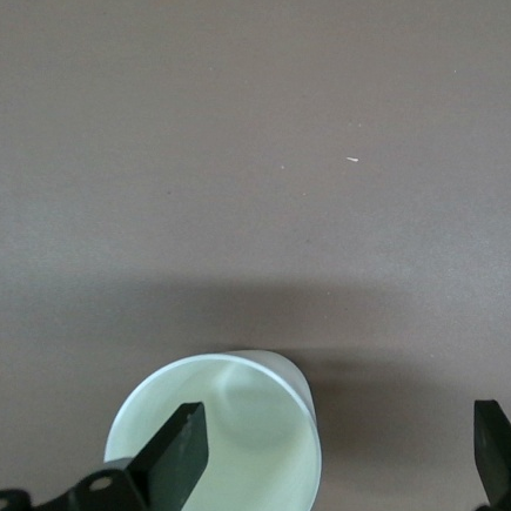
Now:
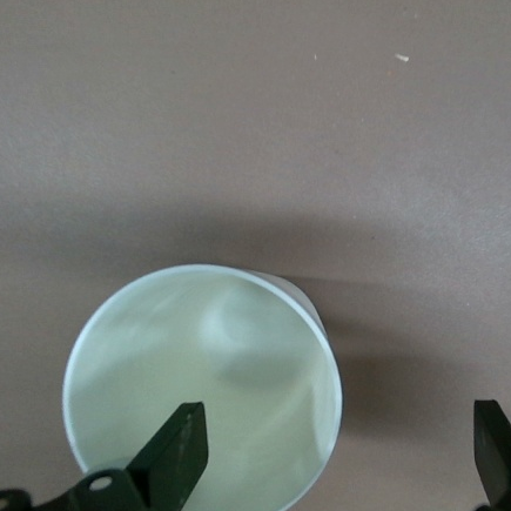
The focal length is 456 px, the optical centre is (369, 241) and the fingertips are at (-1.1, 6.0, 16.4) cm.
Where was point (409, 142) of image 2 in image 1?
[367, 226]
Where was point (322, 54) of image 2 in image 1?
[287, 164]
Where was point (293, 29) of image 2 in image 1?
[261, 147]
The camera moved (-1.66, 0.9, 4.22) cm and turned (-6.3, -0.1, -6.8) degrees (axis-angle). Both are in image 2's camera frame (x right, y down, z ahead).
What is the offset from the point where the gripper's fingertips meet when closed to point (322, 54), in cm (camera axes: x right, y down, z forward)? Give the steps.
Same point in image 1: (287, 164)
Lens distortion: small
Without the rotation = (287, 164) rotated by (6.3, 0.1, 6.8) degrees = (299, 102)
Parallax in y = 102 − 54 = 48 px
Pixels from centre = 102 − 241 = -139 px
Depth = (focal length × move down − pixels from centre × move ahead) ÷ parallax = (456 × 0.9 − (-139) × 4.22) ÷ 48 = (410.4 − (-586.58)) ÷ 48 = 996.98 ÷ 48 = 20.8 cm
Right of the camera = (x − centre x) × depth ÷ focal length = (322 − 369) × 20.8 ÷ 456 = -2.1 cm
Down from the camera = (y − centre y) × depth ÷ focal length = (54 − 241) × 20.8 ÷ 456 = -8.5 cm
From the fingertips = (right, down, depth) − fingertips = (-2.1, -8.5, 20.8) − (-1.1, 6.0, 16.4) = (-1.0, -14.5, 4.4) cm
Is that point where the fingertips would close? no
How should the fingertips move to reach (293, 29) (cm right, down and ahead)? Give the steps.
Same point in image 1: (261, 147)
Lens distortion: small
Without the rotation = (261, 147) rotated by (6.3, 0.1, 6.8) degrees = (274, 81)
Parallax in y = 81 − 29 = 52 px
Pixels from centre = 81 − 241 = -160 px
Depth = (focal length × move down − pixels from centre × move ahead) ÷ parallax = (456 × 0.9 − (-160) × 4.22) ÷ 52 = (410.4 − (-675.2)) ÷ 52 = 1085.6 ÷ 52 = 20.9 cm
Right of the camera = (x − centre x) × depth ÷ focal length = (293 − 369) × 20.9 ÷ 456 = -3.5 cm
Down from the camera = (y − centre y) × depth ÷ focal length = (29 − 241) × 20.9 ÷ 456 = -9.7 cm
From the fingertips = (right, down, depth) − fingertips = (-3.5, -9.7, 20.9) − (-1.1, 6.0, 16.4) = (-2.4, -15.7, 4.5) cm
Is that point where the fingertips would close? no
